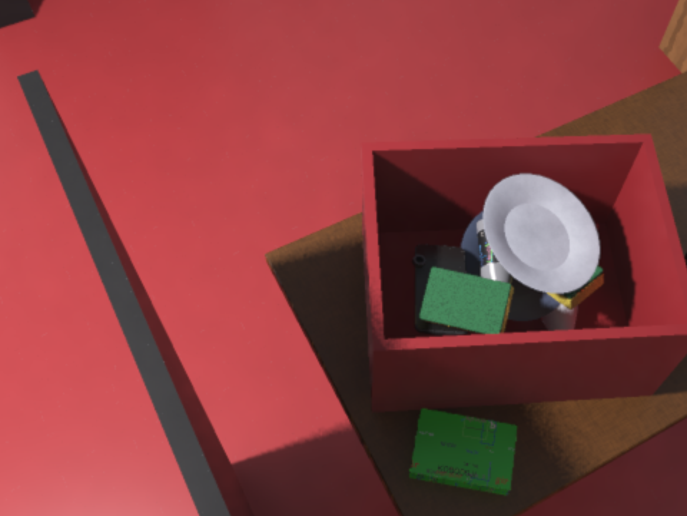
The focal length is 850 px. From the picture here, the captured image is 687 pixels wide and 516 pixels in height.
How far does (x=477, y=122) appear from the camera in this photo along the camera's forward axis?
2.546 m

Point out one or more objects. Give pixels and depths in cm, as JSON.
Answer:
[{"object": "box", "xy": [464, 452], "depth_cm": 113.5}, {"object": "sponge", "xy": [467, 301], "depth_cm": 105.4}, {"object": "plate", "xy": [541, 234], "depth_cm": 115.1}]

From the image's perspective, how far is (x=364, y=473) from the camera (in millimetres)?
2049

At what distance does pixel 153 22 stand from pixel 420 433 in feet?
6.602

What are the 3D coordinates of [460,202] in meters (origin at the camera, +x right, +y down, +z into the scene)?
(0.174, -0.082, 1.260)

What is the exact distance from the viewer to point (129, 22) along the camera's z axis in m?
2.760

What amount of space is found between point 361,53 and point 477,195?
5.082 ft

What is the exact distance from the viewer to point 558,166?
1.184 meters

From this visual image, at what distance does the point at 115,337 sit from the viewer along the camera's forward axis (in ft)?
7.339

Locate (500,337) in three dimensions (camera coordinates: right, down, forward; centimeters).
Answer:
(18.6, 9.5, 100.4)

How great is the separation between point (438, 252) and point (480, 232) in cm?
6.4

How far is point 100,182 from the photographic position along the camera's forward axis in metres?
2.466

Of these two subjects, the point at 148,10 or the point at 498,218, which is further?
the point at 148,10

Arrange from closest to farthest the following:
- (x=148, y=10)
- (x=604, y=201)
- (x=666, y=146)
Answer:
(x=604, y=201)
(x=666, y=146)
(x=148, y=10)

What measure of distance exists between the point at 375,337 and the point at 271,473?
114.7 centimetres

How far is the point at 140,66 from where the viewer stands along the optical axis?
267.0 centimetres

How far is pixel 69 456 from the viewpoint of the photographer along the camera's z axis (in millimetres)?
2093

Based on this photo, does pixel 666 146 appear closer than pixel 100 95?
Yes
